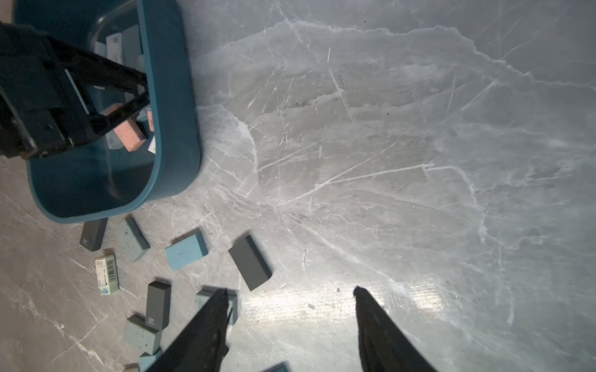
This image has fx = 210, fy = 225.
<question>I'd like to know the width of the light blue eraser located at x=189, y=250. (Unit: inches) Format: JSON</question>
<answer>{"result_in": 1}</answer>
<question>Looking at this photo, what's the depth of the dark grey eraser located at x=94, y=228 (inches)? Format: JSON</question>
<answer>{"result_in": 10}</answer>
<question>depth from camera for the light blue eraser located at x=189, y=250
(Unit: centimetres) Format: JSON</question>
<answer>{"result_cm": 22}</answer>
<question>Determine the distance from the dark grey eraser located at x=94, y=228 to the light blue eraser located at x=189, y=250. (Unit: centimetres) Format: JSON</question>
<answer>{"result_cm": 14}</answer>
